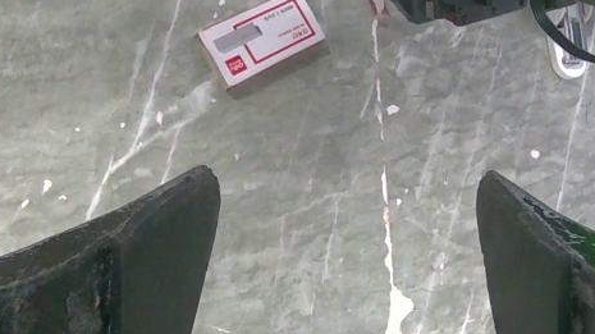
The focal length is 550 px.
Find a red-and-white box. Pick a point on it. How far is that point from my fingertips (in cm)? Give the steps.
Where the fingertips would meet: pixel (345, 179), depth ≈ 14.9 cm
Red-and-white box: pixel (273, 31), depth ≈ 33.5 cm
Forward = object depth − fingertip depth = 33.5 − 14.9 = 18.6 cm
Right of the fingertips ≈ -5.1 cm
Down from the fingertips ≈ -6.8 cm
Total distance = √(forward² + right² + down²) = √(18.6² + (-5.1)² + (-6.8)²) = 20.5 cm
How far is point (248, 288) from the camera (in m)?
0.315
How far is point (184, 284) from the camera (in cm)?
12.3
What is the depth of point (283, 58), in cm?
33.4
